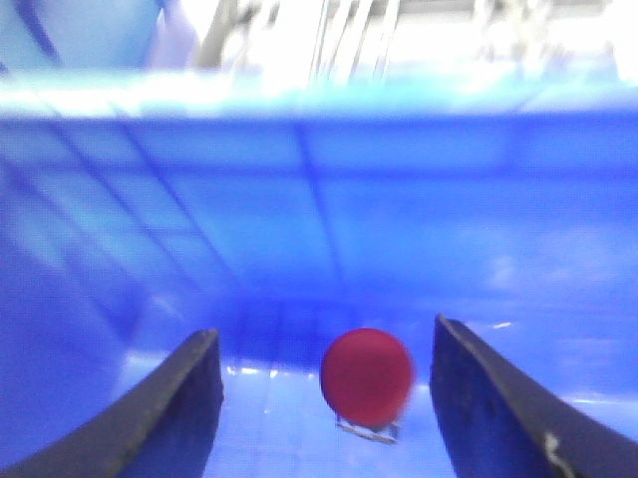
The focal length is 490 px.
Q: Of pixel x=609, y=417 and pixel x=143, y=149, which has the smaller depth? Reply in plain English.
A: Pixel x=143, y=149 is closer to the camera.
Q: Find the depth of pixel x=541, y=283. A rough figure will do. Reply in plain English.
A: Somewhere near 25 centimetres.
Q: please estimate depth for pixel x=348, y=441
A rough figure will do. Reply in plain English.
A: Its depth is about 26 centimetres.
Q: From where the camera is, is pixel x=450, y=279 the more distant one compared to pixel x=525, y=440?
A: Yes
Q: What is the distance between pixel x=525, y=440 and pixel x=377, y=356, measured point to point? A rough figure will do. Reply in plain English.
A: ~14 centimetres
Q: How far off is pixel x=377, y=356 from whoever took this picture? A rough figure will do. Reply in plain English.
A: Around 21 centimetres.
